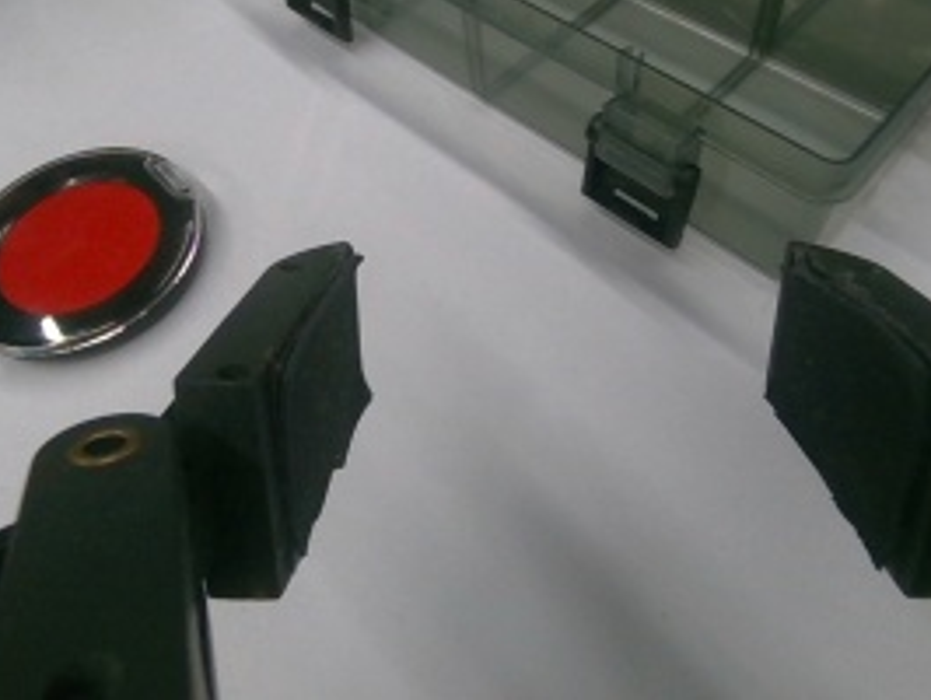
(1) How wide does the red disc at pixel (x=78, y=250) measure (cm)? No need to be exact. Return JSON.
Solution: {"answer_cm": 4}
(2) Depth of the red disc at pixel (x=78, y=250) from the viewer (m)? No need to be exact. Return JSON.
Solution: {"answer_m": 0.18}
